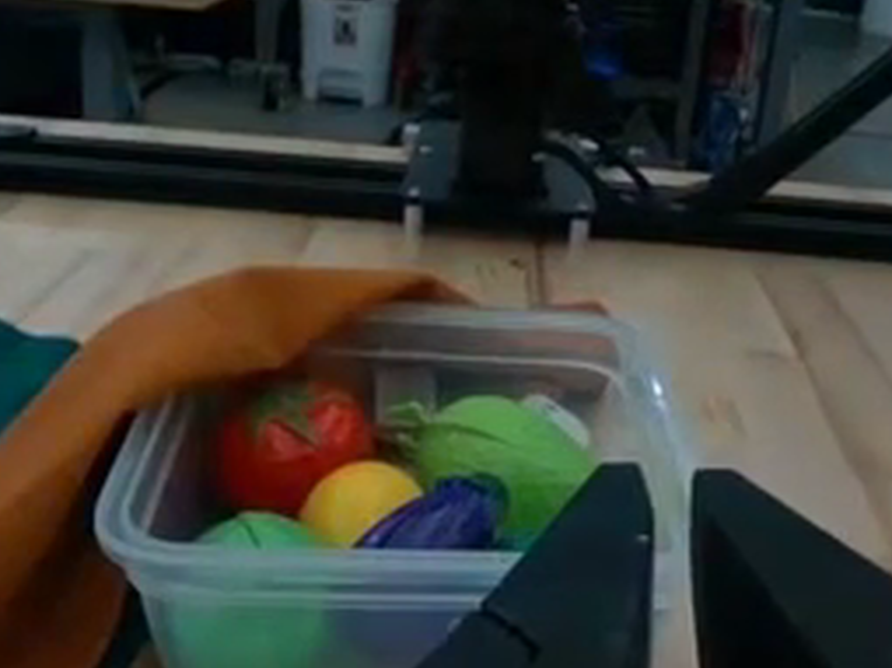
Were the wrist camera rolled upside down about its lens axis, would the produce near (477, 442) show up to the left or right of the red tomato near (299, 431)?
left
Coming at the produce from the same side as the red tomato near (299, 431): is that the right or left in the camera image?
left
